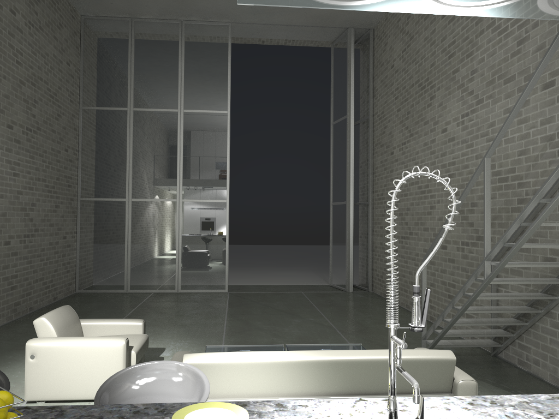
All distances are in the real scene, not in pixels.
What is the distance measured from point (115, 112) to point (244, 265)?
316 inches

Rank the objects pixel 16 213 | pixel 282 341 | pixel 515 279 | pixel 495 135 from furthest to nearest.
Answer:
pixel 16 213 → pixel 282 341 → pixel 495 135 → pixel 515 279

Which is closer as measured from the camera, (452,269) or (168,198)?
(452,269)

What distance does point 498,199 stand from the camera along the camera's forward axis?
226 inches

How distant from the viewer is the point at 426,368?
3.20 metres

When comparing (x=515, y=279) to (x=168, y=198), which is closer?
(x=515, y=279)

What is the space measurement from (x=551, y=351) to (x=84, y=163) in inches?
363

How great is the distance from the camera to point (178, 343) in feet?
20.3

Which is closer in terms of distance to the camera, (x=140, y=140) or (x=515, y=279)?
(x=515, y=279)

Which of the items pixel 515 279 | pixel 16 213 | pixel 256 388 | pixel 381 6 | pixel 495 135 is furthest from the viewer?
pixel 16 213

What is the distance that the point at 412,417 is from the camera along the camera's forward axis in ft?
4.78

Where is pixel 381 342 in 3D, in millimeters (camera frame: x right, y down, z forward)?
(1333, 1739, 6306)

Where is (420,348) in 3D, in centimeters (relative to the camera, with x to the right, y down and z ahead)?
(115, 114, 397)

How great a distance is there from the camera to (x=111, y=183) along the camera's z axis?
10.5 metres

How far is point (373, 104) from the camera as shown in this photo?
11.0m

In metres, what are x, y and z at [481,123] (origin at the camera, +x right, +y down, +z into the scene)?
(2.57, -1.10, 6.16)

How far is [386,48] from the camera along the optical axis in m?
10.1

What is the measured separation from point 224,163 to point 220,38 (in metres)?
2.79

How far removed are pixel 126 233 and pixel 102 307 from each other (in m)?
2.22

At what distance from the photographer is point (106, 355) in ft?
13.5

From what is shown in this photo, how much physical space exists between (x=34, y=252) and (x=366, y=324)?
222 inches

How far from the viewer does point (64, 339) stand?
4142mm

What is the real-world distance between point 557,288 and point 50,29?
8.96 meters
